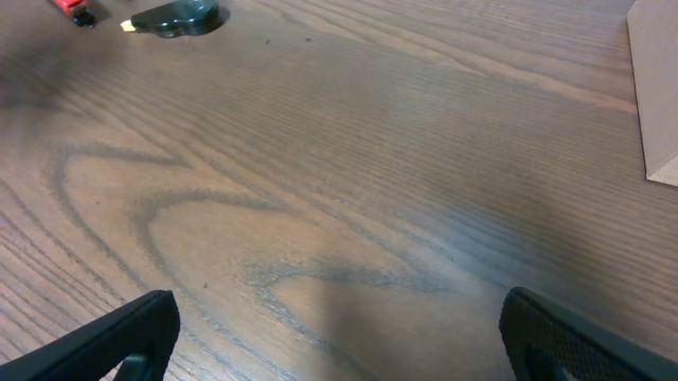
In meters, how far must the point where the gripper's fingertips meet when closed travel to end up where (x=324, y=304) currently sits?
0.10

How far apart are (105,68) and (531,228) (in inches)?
14.53

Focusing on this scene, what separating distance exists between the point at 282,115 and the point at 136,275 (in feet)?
0.48

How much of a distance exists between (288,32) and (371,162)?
170 millimetres

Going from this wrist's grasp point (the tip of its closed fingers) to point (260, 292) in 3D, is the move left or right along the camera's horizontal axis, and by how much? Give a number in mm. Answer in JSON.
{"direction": "left", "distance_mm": 42}

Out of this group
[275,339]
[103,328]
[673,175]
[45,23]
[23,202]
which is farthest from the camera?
[45,23]

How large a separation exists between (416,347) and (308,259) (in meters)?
0.07

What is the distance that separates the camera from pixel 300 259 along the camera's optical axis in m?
0.20

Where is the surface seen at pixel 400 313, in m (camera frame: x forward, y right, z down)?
(0.183, 0.035, 0.067)

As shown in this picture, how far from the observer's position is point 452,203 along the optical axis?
0.22 meters

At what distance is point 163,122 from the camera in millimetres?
269

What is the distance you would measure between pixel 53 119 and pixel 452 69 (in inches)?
13.00

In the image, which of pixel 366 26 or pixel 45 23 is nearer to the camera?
pixel 366 26

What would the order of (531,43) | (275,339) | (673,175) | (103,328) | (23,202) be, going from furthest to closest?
(531,43)
(23,202)
(673,175)
(275,339)
(103,328)

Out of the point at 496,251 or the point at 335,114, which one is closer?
the point at 496,251

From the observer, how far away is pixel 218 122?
10.46 inches

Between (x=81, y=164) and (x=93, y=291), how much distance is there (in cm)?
10.5

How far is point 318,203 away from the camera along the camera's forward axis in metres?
0.22

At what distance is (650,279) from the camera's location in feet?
0.61

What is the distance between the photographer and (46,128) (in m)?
0.27

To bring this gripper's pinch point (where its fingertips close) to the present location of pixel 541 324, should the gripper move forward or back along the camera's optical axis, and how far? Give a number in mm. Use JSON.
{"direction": "back", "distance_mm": 21}

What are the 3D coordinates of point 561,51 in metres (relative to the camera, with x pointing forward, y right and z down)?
(0.287, 0.191, -0.116)

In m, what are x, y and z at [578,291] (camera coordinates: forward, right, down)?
(0.183, 0.131, 0.055)

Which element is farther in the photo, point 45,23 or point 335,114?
point 45,23

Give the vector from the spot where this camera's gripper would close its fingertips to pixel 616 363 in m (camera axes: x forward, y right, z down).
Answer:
(-0.037, 0.048, -0.005)

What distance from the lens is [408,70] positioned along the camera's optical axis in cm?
28.4

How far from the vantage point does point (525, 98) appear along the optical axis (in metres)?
0.26
